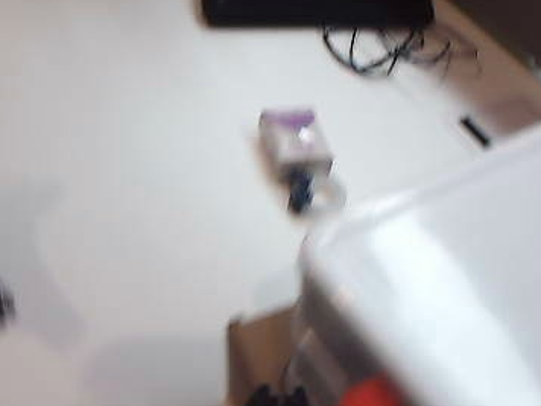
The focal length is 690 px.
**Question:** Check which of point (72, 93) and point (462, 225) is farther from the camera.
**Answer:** Point (72, 93)

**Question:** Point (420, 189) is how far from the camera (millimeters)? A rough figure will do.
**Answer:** 292 mm

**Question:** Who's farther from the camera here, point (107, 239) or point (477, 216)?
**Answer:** Point (107, 239)

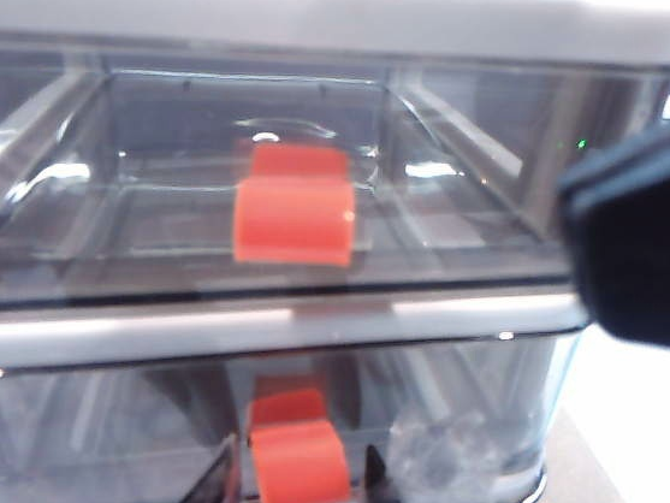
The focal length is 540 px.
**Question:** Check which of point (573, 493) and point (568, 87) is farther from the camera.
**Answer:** Point (573, 493)

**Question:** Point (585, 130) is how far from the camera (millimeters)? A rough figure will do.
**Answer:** 117 mm

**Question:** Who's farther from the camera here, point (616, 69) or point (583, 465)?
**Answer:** Point (583, 465)

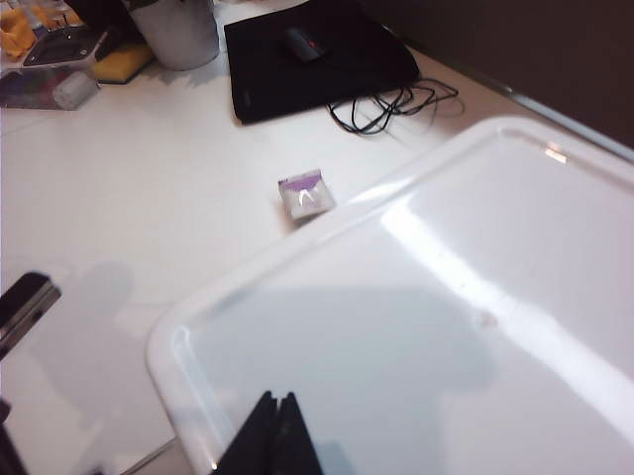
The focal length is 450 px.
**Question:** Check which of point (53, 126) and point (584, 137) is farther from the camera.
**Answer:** Point (53, 126)

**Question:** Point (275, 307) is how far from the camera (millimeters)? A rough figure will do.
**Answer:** 143 mm

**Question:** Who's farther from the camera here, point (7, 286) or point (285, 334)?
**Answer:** Point (7, 286)

